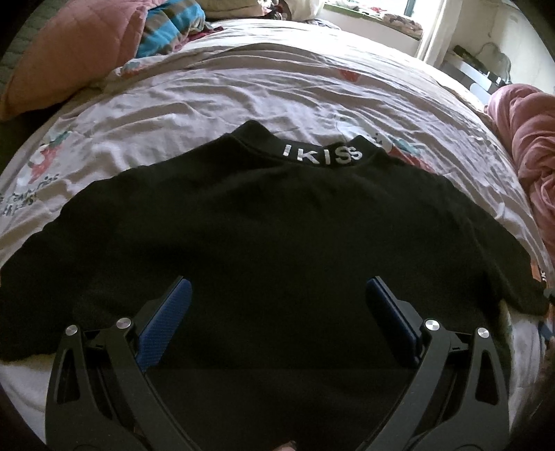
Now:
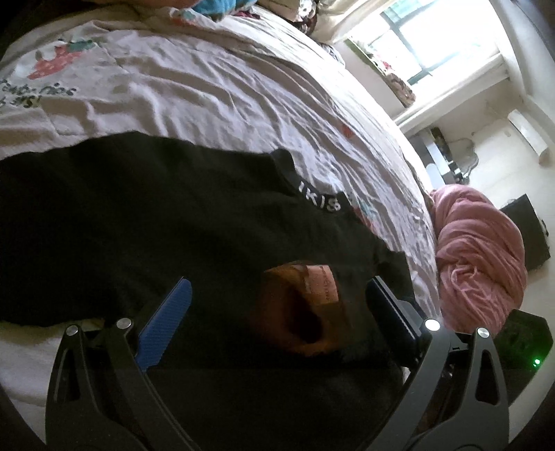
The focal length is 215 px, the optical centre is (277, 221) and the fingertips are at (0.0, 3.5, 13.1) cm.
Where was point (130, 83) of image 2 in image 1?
[93, 146]
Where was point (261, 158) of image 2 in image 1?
[219, 143]
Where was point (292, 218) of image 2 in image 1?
[282, 191]
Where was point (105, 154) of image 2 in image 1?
[74, 211]
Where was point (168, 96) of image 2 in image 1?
[127, 138]
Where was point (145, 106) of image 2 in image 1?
[106, 157]
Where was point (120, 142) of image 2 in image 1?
[82, 196]
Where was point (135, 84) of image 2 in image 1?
[96, 145]
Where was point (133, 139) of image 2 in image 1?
[91, 188]
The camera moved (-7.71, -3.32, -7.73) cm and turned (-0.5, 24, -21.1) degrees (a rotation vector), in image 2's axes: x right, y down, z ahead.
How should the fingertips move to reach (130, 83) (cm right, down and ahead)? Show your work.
Match in image 1: (93, 146)
Lens distortion: too large to triangulate
Estimated depth ~ 16.3 cm
Right of the camera ~ -16.7 cm
Down from the camera ~ -15.8 cm
From the fingertips = (right, down, depth) - fingertips = (-16.7, -15.8, 16.3) - (0.0, 3.5, 13.1) = (-16.7, -19.3, 3.2) cm
Between the fingers? no
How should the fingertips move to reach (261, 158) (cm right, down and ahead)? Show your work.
Match in image 1: (219, 143)
Lens distortion: small
Corrected for the turn = (219, 143) rotated by (0.5, -24, 21.1) degrees = (148, 88)
Shift in x = 148 - 261 = -113 px
Pixels from centre = 148 - 277 = -129 px
Depth = (focal length * move right - pixels from centre * move ahead) / shift = (215 * (-7.71) - (-129) * (-7.73)) / (-113) = (-1657.65 - 997.17) / (-113) = -2654.82 / (-113) = 23.5 cm
Right of the camera = (x - centre x) * depth / focal length = (261 - 277) * 23.5 / 215 = -1.7 cm
Down from the camera = (y - centre y) * depth / focal length = (158 - 221) * 23.5 / 215 = -6.9 cm
From the fingertips = (right, down, depth) - fingertips = (-1.7, -6.9, 23.5) - (0.0, 3.5, 13.1) = (-1.7, -10.4, 10.4) cm
Between the fingers? no
